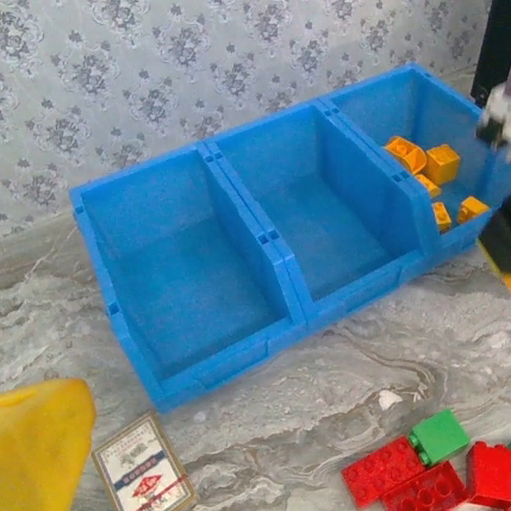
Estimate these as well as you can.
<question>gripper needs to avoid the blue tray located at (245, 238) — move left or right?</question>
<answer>right</answer>
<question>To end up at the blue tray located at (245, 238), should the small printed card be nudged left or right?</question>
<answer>right</answer>
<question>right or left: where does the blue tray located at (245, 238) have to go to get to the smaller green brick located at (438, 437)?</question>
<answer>right</answer>
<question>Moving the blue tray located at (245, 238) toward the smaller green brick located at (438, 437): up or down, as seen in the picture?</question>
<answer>down</answer>
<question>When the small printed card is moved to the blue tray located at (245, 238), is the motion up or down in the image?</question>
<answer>up</answer>
